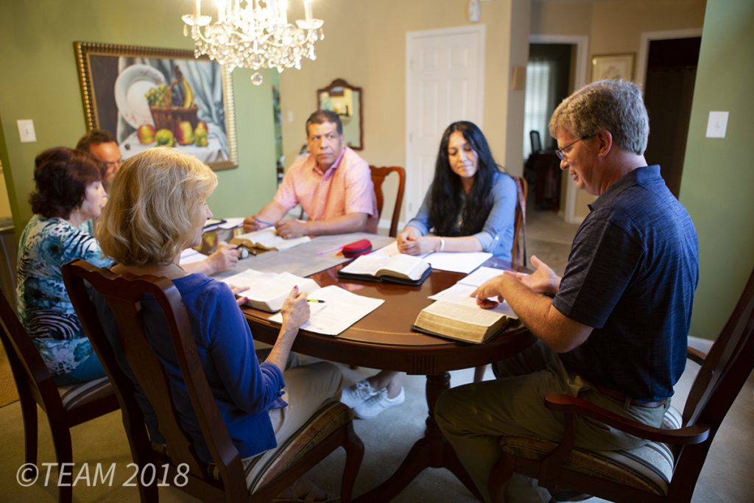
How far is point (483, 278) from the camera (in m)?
1.762
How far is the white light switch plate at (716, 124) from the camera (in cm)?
238.7
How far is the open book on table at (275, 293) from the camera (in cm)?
163.5
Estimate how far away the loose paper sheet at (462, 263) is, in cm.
195.3
